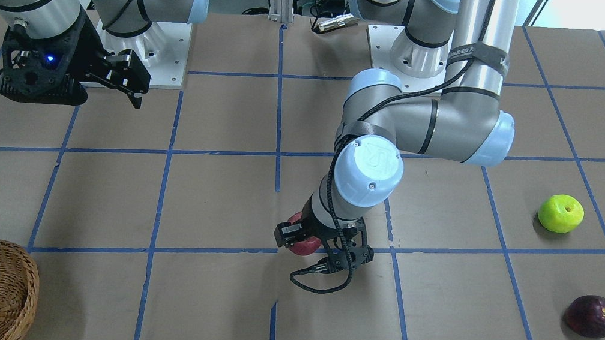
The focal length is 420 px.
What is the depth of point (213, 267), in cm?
83.1
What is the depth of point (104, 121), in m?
0.99
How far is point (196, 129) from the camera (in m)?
0.99
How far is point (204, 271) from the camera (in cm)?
82.5
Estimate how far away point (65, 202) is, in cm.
88.3
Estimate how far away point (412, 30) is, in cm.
101.4
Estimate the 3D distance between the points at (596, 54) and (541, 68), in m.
0.19
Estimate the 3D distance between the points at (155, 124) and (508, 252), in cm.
84.3
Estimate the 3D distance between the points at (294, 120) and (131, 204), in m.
0.42
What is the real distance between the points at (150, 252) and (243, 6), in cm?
180.2
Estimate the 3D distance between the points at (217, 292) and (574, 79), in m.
1.08
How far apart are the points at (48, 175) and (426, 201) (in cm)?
83.2
